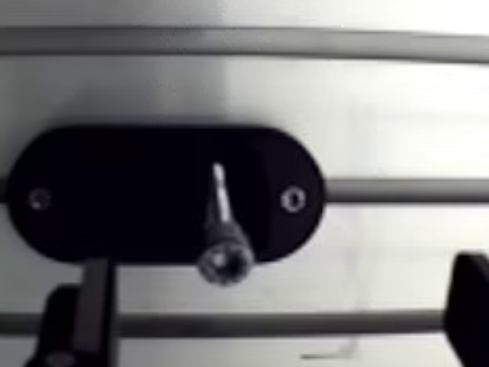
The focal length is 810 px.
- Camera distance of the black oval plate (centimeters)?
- Close to 25.7 cm.
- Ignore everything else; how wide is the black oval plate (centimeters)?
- 4.5 cm, roughly.
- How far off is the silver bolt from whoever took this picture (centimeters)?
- 22.6 cm or so.
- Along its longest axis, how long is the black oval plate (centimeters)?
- About 10.5 cm, I think.
